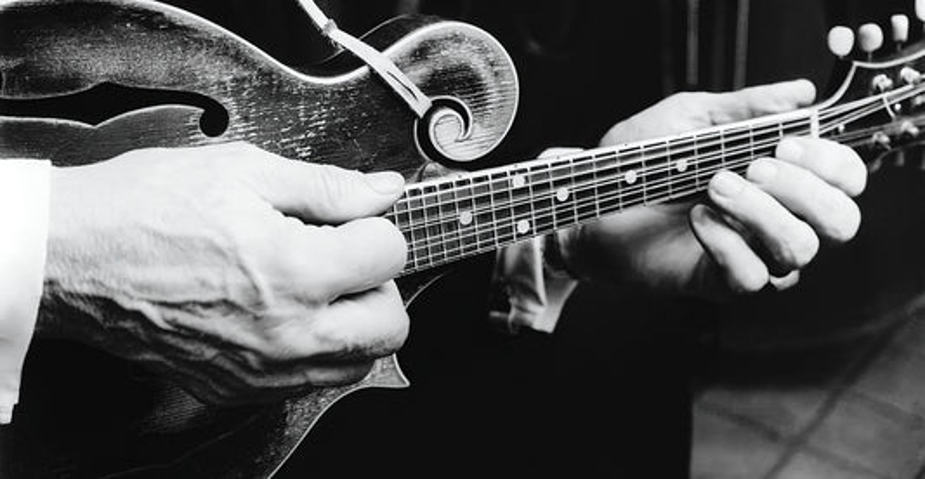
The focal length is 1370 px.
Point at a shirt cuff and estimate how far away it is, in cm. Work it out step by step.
Location: (528, 288)
Endpoints: (523, 242), (537, 330)
Span in pixels = sqrt((537 - 523)^2 + (330 - 242)^2) = 89 px
Real span: about 6.0 cm
Depth = focal length * real span / span in pixels = 1370 * 6.0 / 89 = 92.4 cm
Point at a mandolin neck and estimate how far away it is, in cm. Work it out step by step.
Location: (594, 184)
Endpoints: (403, 229), (899, 125)
Span in pixels = sqrt((899 - 403)^2 + (229 - 125)^2) = 507 px
Real span: about 27.8 cm
Depth = focal length * real span / span in pixels = 1370 * 27.8 / 507 = 75.1 cm
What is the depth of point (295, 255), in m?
0.635
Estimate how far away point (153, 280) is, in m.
0.636
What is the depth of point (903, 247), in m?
1.212
